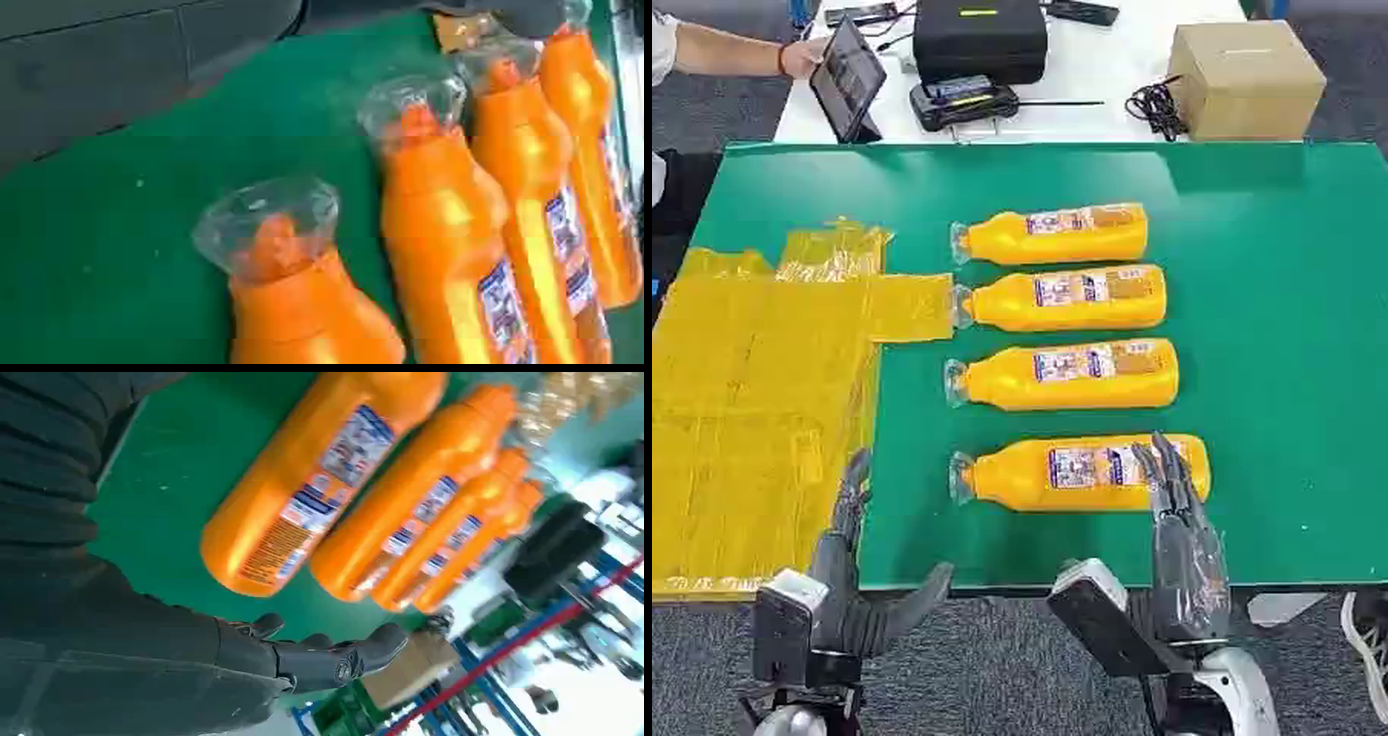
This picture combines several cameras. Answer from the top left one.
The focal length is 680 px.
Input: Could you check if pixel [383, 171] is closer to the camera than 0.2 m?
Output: No
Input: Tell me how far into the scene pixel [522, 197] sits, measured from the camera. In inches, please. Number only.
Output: 17.2
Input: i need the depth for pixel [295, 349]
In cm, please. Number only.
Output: 27.2
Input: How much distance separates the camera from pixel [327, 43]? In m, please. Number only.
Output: 0.366
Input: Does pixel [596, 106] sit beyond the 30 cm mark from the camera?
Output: Yes
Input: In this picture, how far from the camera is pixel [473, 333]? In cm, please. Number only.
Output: 38.0
